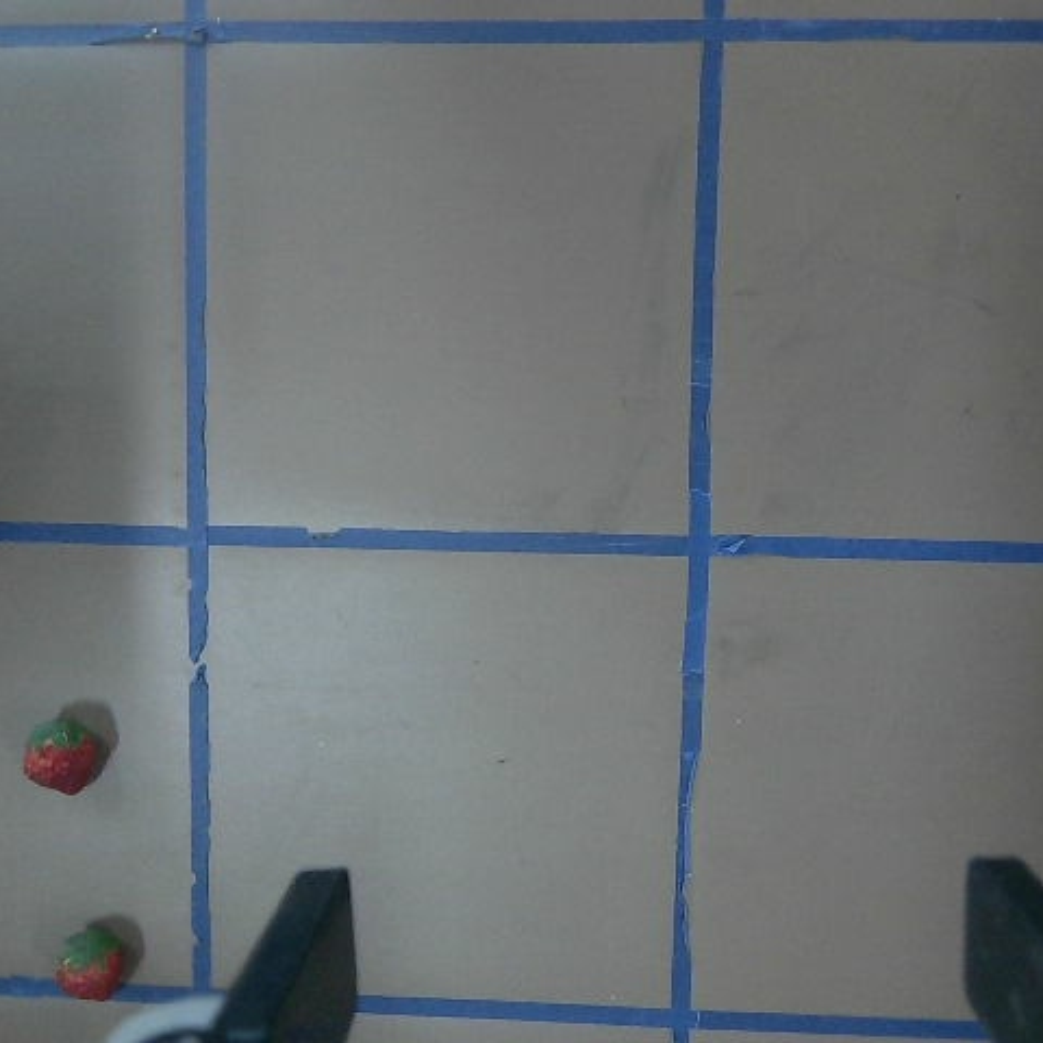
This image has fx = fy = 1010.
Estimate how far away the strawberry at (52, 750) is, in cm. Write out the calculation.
Real span: about 3.5 cm
Edges: (28, 738), (96, 772)
Span in the image = sqrt((96 - 28)^2 + (772 - 738)^2) = 76 px
Distance from the camera = focal length * real span / span in the image = 1010 * 3.5 / 76 = 46.5 cm
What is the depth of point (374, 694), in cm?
49.3
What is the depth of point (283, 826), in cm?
50.1
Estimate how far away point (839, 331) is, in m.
0.468
